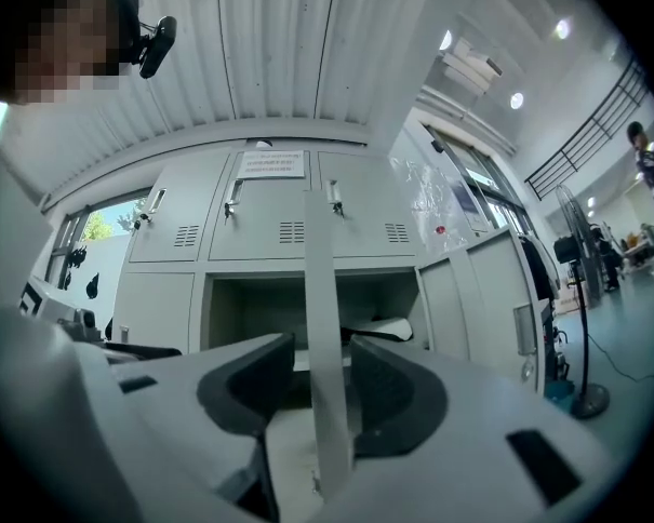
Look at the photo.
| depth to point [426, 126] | 105.5 in |
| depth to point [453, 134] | 108.1 in |
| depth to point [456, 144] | 111.9 in |
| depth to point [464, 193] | 51.6 in |
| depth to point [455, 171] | 59.7 in |
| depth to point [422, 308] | 16.6 in |
